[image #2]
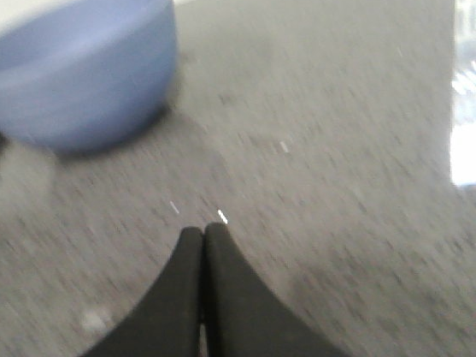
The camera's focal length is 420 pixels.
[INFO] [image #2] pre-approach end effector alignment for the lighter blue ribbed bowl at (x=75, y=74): left by 0.06 metres / up by 0.03 metres
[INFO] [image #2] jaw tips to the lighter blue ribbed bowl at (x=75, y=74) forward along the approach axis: 0.11 metres
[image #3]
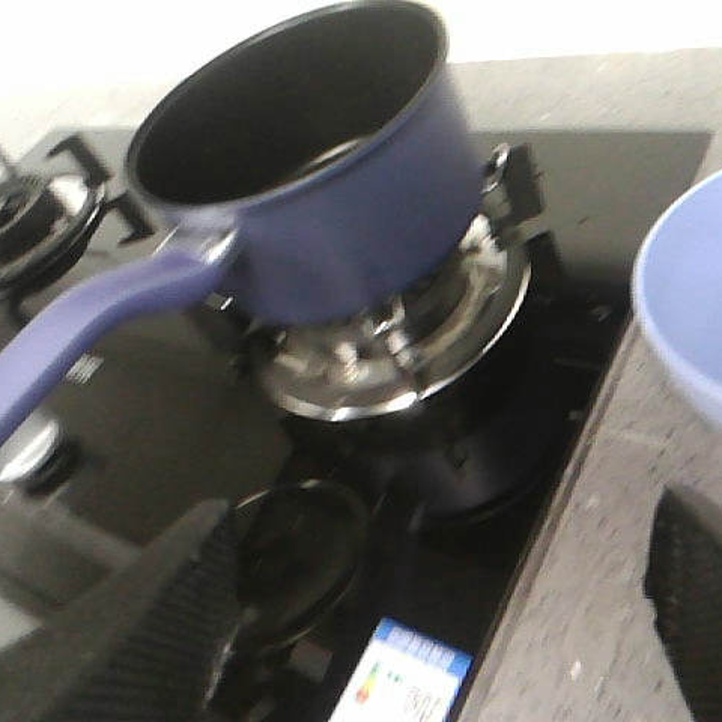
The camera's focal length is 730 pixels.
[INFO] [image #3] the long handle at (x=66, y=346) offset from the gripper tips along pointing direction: 0.15 metres
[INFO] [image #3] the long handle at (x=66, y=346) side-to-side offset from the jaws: left by 0.14 metres
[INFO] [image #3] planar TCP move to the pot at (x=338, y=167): left by 0.04 metres / up by 0.03 metres
